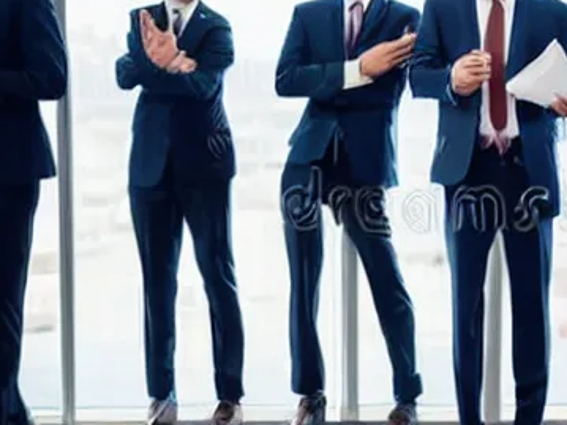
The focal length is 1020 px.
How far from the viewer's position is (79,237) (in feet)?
12.8

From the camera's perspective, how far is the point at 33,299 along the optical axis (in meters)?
3.95

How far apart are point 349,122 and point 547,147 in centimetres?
68

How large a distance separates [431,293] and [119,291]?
1.22 meters

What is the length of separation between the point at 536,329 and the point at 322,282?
963mm

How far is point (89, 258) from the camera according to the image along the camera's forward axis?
3933 mm

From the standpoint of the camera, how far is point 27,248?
10.3 ft

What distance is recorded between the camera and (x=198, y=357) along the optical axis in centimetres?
405

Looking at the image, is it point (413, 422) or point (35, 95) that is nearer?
point (35, 95)

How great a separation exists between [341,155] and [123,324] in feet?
3.82

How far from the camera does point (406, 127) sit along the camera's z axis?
13.0ft

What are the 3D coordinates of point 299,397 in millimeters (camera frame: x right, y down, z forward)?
(59, 709, 3965)

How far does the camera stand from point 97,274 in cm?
396

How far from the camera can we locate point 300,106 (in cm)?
392

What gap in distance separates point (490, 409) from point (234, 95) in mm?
1504

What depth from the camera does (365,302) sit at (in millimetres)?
3980

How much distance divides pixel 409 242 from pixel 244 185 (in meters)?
0.67

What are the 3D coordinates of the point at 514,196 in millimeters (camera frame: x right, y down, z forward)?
(698, -49, 3161)

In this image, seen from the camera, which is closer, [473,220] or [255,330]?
[473,220]

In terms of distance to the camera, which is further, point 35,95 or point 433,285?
point 433,285

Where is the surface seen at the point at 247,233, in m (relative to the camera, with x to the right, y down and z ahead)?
(-0.14, 0.08, 4.00)
